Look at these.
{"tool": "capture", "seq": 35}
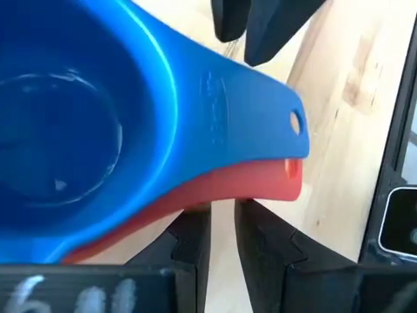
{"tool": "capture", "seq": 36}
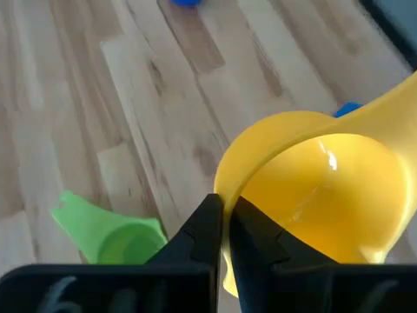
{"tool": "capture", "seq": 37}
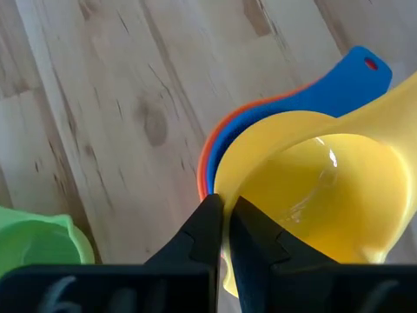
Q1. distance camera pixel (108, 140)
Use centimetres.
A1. 19.9

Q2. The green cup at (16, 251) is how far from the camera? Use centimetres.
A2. 16.8

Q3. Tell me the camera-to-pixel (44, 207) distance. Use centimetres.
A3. 18.8

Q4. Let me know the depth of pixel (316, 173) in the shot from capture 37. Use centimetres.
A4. 12.7

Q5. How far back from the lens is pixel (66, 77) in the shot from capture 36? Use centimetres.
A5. 34.4

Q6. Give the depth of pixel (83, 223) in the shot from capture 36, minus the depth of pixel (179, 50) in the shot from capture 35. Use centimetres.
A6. 17.5

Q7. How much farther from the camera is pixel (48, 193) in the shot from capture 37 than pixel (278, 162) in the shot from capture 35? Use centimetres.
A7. 8.5

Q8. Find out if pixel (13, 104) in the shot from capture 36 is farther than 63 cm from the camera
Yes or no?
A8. no

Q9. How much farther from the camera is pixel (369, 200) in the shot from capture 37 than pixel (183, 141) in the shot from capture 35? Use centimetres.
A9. 4.5

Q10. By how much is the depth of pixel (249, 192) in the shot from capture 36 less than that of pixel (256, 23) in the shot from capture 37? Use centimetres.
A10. 10.0

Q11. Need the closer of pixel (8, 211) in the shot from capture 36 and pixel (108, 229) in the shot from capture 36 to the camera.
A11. pixel (108, 229) in the shot from capture 36

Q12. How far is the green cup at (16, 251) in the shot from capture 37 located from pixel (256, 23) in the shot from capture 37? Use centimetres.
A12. 23.3

